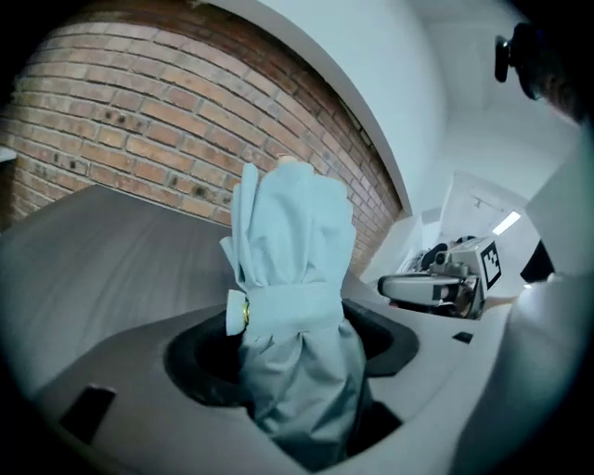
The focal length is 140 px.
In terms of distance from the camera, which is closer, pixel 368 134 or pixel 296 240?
pixel 296 240

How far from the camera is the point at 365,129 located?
0.542 meters

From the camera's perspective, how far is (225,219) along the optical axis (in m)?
0.485

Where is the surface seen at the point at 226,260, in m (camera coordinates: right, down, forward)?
(-0.177, 0.065, 0.326)

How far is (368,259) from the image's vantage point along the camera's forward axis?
131.6 cm

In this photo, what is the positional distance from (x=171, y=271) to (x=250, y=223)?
0.796 feet

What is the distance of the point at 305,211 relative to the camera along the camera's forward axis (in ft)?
0.267

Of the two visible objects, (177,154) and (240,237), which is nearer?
(240,237)

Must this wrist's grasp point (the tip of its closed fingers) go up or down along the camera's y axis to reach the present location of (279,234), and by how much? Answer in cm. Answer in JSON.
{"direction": "up", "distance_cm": 5.3}

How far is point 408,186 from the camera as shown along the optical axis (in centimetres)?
83.7

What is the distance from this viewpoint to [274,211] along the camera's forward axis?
0.271ft

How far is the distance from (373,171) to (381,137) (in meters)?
0.264

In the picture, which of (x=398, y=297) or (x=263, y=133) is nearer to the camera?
(x=398, y=297)

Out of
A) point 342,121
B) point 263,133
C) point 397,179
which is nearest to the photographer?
point 263,133

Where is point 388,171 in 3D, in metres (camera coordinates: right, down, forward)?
(0.591, -0.411, 0.771)

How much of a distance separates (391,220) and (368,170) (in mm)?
722

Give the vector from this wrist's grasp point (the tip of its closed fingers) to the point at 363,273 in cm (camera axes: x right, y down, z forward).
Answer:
(70.4, 36.8, 129.2)

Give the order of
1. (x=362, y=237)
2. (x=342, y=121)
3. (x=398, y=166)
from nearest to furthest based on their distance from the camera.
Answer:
(x=342, y=121)
(x=398, y=166)
(x=362, y=237)

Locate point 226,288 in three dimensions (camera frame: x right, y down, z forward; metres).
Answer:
(-0.138, 0.106, 0.248)

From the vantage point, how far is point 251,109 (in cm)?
35.4

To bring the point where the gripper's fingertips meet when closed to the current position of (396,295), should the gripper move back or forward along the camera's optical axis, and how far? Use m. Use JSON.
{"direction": "forward", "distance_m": 0.034}

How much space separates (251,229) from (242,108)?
0.503 m

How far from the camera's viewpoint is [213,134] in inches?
13.45

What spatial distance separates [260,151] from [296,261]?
0.491 metres

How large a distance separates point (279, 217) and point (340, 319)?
2.71 inches

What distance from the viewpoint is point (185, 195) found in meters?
0.376

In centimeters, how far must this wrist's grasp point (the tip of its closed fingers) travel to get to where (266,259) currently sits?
5.8
